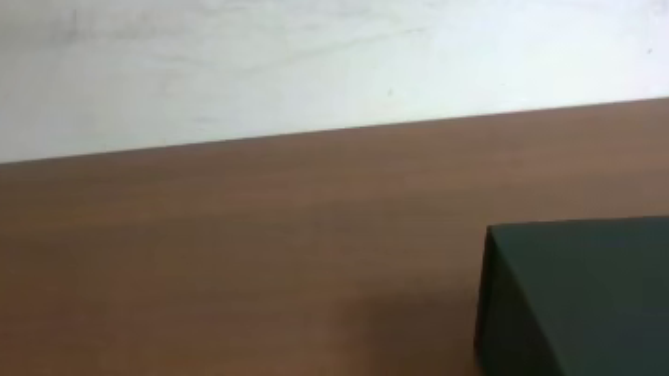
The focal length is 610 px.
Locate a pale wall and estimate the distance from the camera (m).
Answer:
(246, 2), 0.563 m

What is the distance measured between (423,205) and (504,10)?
230 mm

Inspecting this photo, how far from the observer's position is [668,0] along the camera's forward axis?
616mm

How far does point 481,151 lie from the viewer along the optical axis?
57.4 cm

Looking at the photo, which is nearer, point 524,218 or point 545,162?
point 524,218

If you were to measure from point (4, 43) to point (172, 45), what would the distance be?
0.155 meters

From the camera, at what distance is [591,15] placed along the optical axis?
0.613m

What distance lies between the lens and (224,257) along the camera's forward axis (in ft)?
1.430

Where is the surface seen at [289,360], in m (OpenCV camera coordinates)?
(-0.026, 0.099, 0.342)

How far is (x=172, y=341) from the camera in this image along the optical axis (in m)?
0.357

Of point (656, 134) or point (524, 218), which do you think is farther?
point (656, 134)

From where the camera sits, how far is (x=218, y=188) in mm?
531

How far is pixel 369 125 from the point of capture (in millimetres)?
638

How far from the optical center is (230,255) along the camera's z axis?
0.438 m

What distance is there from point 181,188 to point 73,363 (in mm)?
218

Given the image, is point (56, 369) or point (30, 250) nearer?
point (56, 369)

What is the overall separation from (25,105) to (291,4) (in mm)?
277

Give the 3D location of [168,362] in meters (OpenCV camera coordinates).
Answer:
(-0.097, 0.102, 0.343)
